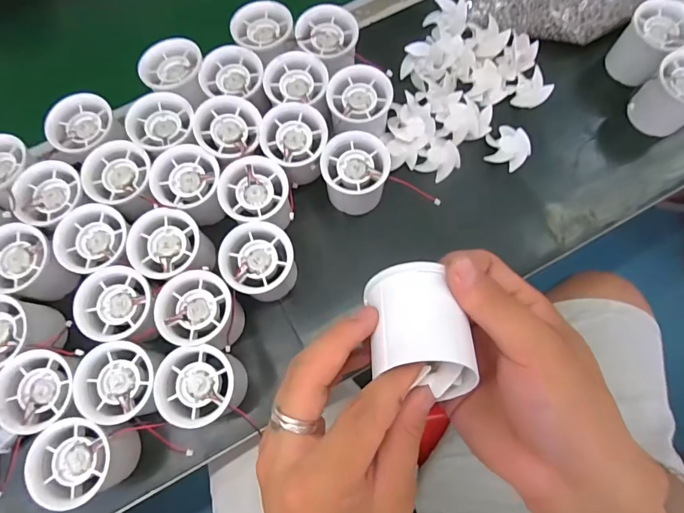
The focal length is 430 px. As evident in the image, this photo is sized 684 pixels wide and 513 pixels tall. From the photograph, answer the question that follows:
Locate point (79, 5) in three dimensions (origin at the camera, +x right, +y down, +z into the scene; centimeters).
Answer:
(-61.6, -58.7, 100.3)

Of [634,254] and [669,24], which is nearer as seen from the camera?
[669,24]

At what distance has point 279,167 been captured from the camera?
353mm

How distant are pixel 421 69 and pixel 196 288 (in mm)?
293

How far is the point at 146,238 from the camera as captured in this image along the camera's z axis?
34.4 cm

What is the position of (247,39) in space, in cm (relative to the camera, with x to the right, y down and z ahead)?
(-8.7, -20.0, 39.6)

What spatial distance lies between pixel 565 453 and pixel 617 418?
30 mm

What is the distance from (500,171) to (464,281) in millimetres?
235

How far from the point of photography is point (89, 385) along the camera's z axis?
31.1 centimetres

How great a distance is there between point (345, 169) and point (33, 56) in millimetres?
1011

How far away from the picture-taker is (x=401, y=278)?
0.221m

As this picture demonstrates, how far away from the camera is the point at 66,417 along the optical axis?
301mm

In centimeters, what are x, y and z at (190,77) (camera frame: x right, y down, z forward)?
(-13.2, -15.6, 37.4)

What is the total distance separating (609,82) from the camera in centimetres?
43.1

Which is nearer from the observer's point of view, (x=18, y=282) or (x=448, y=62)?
(x=18, y=282)

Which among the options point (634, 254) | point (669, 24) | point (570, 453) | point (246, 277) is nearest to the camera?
point (570, 453)

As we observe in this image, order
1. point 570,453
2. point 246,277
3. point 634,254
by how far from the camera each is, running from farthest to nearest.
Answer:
point 634,254 > point 246,277 > point 570,453

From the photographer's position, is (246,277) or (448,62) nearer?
(246,277)

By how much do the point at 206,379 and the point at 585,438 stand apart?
0.242m

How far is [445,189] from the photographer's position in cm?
43.1

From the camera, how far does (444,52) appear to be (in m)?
0.408

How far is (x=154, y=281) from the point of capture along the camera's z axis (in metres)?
0.332

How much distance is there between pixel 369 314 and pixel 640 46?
1.267 feet
